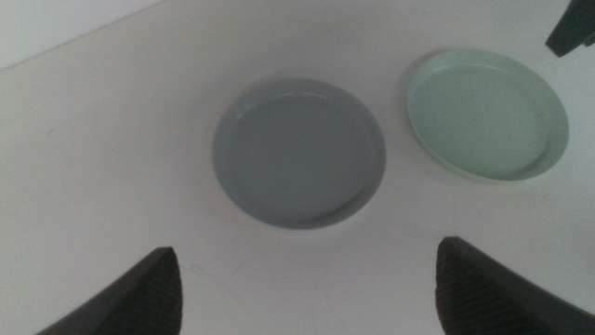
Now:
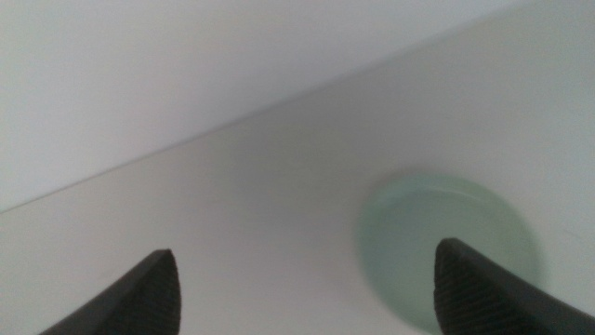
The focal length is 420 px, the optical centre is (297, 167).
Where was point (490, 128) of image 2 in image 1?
[354, 41]
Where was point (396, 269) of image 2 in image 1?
[268, 181]
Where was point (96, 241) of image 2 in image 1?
out of view
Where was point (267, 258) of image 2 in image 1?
[133, 186]
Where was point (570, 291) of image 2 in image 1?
[421, 182]
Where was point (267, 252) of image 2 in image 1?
[133, 180]
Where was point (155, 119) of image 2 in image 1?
out of view
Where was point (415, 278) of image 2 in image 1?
[286, 188]
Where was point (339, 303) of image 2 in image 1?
[213, 221]
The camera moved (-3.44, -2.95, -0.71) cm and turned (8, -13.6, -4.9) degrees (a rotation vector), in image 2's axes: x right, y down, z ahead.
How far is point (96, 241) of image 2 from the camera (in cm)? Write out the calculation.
Same point in image 1: out of view, so can't triangulate
Estimated depth ≈ 52.1 cm
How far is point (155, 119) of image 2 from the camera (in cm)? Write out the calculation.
Same point in image 1: out of view, so can't triangulate
Estimated depth ≈ 55.8 cm
